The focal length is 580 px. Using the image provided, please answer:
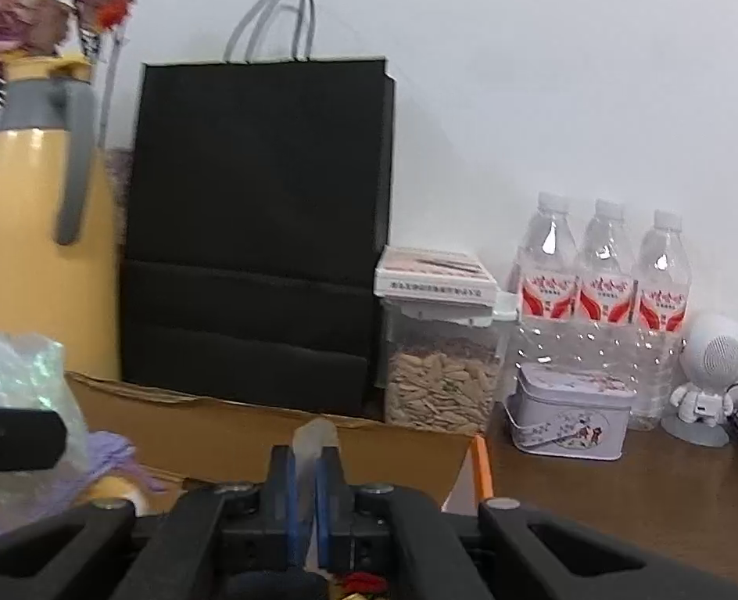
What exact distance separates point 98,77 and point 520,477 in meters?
0.624

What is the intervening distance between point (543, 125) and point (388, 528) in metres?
0.555

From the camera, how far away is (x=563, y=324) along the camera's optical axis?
54.7cm

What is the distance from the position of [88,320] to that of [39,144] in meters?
0.151

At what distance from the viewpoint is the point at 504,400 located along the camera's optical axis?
53.0 cm

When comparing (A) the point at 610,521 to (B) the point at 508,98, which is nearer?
(A) the point at 610,521

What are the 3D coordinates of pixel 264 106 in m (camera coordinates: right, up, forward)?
(-0.091, 0.175, 0.500)

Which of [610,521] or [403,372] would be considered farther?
[403,372]

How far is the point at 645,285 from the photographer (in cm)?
53.6

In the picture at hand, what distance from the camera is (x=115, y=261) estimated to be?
1.531ft

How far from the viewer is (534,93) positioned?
0.563 metres

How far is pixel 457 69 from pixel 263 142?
0.733ft

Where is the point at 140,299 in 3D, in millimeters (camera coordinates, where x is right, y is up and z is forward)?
(-225, 2, 543)

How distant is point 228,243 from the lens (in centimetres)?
52.4

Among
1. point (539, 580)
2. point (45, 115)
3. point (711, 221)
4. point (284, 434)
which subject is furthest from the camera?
point (711, 221)

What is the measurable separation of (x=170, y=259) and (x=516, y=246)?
1.149 feet

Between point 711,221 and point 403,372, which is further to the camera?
point 711,221

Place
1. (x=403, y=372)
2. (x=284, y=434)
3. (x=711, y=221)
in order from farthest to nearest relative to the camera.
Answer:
1. (x=711, y=221)
2. (x=403, y=372)
3. (x=284, y=434)

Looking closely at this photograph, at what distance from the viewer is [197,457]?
0.370 metres

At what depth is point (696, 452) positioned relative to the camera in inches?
19.82

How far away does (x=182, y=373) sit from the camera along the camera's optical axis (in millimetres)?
545

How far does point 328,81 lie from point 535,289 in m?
0.272

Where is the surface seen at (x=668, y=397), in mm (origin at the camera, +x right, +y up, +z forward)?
(323, -100, 558)
